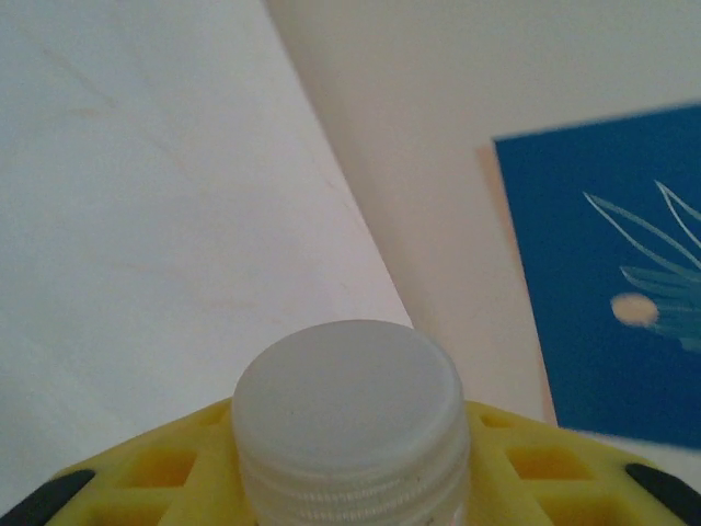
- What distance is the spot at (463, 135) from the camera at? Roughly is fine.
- 339 millimeters
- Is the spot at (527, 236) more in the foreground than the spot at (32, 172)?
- no
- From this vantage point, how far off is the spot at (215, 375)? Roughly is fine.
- 263 millimeters
